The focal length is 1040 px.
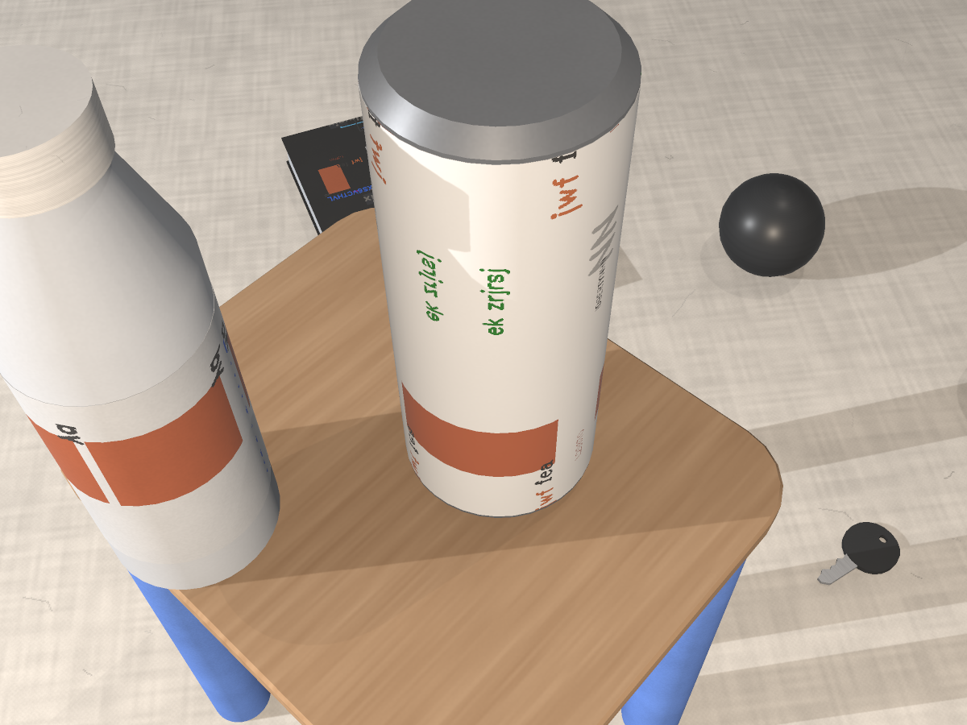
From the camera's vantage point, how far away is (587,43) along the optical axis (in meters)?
0.192

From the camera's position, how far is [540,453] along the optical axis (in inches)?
10.11

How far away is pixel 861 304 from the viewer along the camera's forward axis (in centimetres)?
59.2

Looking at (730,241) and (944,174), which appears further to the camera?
(944,174)

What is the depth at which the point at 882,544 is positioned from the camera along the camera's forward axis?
49.7 cm

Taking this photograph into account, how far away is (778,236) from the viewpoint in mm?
563

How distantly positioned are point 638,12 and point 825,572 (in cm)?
45.2

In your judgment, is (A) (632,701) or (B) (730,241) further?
(B) (730,241)

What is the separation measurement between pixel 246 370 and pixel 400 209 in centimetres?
13.3

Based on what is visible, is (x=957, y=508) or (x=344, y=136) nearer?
(x=957, y=508)

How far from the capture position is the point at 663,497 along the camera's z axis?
0.941 ft

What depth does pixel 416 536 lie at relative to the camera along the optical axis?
28.1 centimetres

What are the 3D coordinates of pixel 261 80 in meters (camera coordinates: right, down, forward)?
(-0.154, -0.196, 0.722)

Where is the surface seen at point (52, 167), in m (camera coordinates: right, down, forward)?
(-0.071, -0.032, 0.171)

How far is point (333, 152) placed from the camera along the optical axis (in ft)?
2.117

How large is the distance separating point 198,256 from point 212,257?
1.394 feet

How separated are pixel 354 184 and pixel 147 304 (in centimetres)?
44.2

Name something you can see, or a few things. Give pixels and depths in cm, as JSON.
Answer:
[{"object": "ball", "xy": [772, 225], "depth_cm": 56.2}, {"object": "bottle", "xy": [121, 339], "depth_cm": 19.6}]
